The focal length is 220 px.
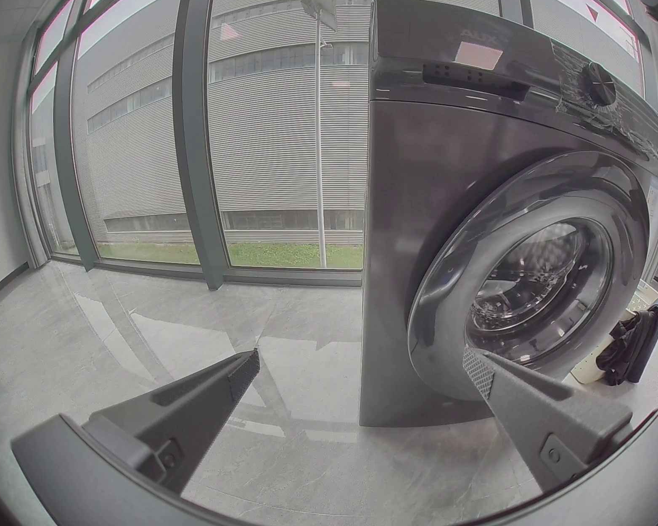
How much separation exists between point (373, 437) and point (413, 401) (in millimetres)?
200

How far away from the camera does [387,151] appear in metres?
0.197

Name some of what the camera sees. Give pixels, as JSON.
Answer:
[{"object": "door", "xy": [533, 282]}]

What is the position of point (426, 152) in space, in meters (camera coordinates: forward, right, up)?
(0.188, 0.096, 0.111)

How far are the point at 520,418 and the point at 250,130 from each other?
1.130m

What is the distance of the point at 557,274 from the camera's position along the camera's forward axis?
0.314 m

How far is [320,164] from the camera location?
35.61 inches

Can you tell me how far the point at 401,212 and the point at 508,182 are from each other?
11.7 cm

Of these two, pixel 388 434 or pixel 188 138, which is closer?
pixel 388 434

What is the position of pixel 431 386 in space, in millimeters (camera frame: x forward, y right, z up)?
(328, 170, -219)

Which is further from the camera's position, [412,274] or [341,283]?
[341,283]

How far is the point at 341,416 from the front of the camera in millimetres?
559

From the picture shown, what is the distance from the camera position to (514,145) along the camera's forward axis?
16.1cm

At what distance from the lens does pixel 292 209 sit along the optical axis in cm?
103.1

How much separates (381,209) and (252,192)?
94.0 centimetres

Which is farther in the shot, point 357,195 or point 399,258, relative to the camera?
point 357,195

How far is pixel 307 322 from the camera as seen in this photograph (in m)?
0.913

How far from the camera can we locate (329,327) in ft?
2.872
